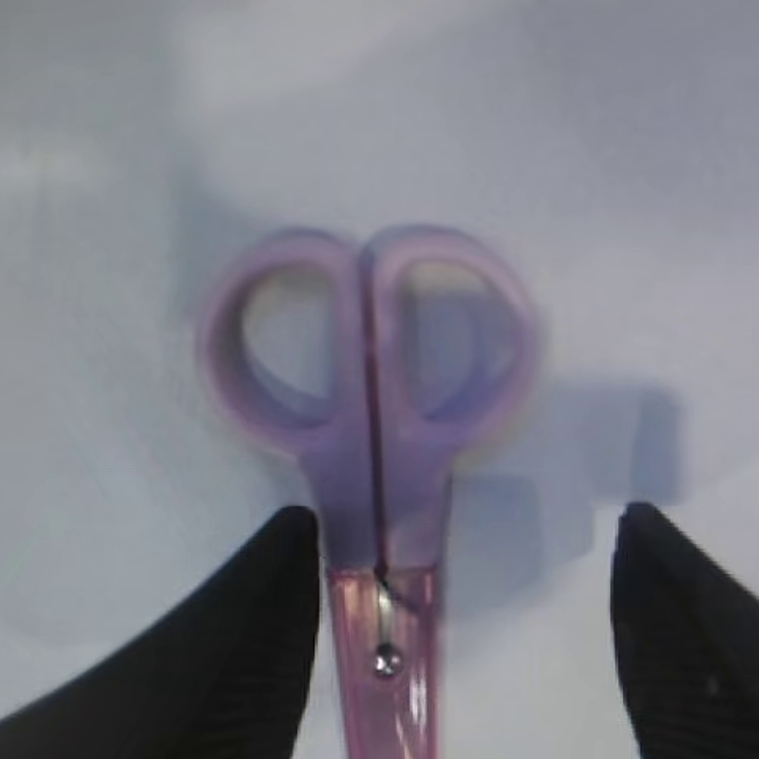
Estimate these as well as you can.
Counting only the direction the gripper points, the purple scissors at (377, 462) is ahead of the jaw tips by 5 millimeters.
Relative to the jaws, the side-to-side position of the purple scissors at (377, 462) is 14 millimeters to the left.
